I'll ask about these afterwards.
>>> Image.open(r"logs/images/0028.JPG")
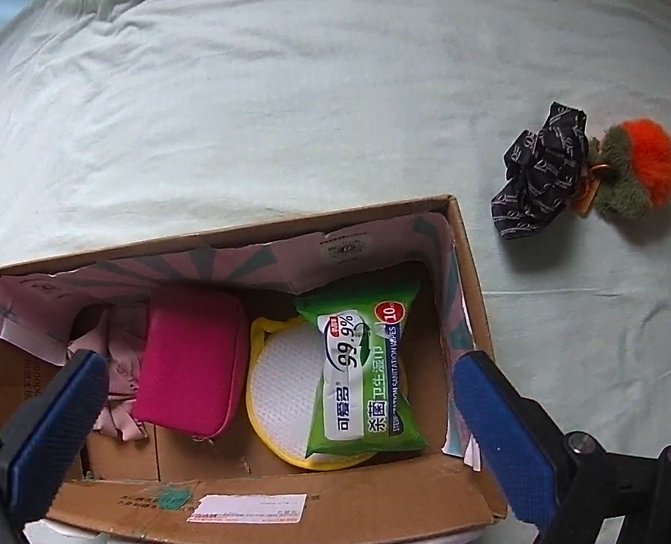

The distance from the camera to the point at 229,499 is 8.6 inches.
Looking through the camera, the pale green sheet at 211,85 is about 13.6 inches away.
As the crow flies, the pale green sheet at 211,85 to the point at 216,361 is 10.1 inches.
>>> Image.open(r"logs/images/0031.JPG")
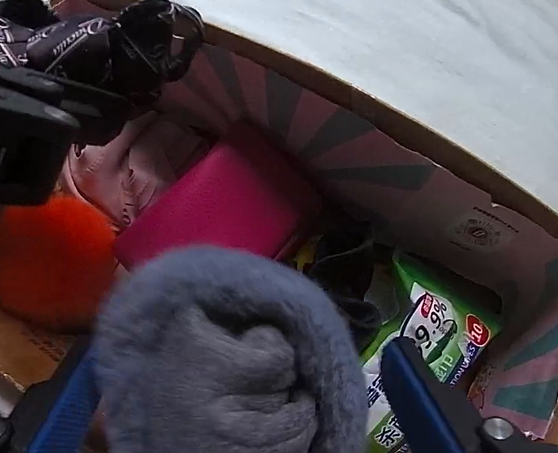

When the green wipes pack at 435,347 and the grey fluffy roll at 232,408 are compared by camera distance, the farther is the green wipes pack.
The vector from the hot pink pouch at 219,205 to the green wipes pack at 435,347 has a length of 4.7 inches.
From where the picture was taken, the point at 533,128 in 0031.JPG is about 10.7 inches away.
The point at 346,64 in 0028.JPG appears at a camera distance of 13.1 inches.
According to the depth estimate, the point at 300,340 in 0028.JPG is 10.6 inches from the camera.
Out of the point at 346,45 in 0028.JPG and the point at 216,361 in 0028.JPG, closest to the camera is the point at 216,361 in 0028.JPG.
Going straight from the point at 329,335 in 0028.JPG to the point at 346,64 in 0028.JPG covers 9.6 inches.
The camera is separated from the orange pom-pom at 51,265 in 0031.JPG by 6.8 inches.
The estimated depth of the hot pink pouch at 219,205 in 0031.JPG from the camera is 7.8 inches.
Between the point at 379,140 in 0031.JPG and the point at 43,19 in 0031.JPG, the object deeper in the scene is the point at 379,140 in 0031.JPG.
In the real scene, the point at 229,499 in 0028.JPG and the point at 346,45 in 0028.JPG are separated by 14.8 inches, point to point.
